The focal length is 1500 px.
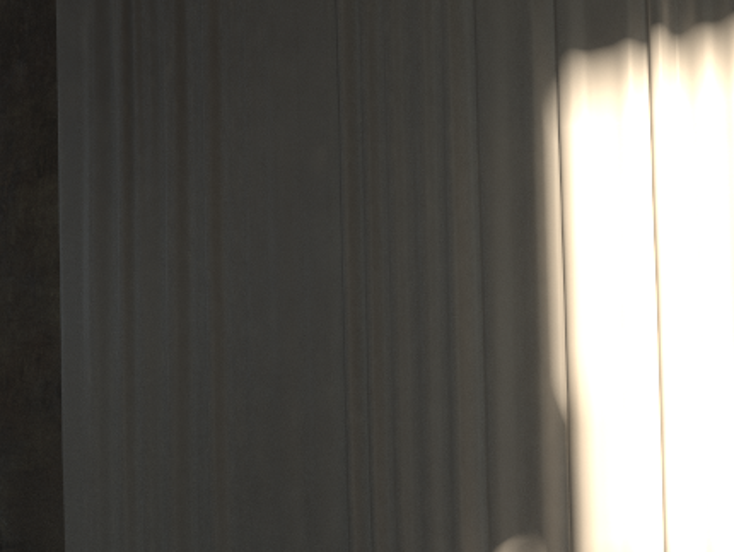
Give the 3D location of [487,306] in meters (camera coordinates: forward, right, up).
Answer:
(9.38, 0.74, -0.20)

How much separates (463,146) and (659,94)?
133 cm

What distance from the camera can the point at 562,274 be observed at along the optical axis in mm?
9254

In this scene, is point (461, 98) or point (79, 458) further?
point (79, 458)

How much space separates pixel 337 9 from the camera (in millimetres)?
10287

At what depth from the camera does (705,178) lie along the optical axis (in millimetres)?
8789

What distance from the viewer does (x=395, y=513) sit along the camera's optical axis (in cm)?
957

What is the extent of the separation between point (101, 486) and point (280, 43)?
3376 millimetres

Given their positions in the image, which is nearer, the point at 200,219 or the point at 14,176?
the point at 200,219

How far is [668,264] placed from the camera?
8.77m

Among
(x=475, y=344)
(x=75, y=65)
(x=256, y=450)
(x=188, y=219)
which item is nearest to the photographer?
(x=475, y=344)

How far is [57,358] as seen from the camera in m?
11.6

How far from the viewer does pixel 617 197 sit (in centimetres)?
908

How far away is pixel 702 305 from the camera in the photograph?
870 centimetres

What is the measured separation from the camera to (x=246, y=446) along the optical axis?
10284mm

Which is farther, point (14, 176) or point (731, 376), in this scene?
point (14, 176)

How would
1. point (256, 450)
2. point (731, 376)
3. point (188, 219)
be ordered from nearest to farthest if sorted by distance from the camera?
point (731, 376), point (256, 450), point (188, 219)

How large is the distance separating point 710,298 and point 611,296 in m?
0.60

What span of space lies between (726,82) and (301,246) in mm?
2961

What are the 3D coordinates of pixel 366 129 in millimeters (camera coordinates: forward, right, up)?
(10051, -13, 926)

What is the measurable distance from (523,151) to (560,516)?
2.23 metres

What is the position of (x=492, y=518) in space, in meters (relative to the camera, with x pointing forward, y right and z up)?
(9.13, 0.77, -1.47)

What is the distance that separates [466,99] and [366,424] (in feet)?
6.98
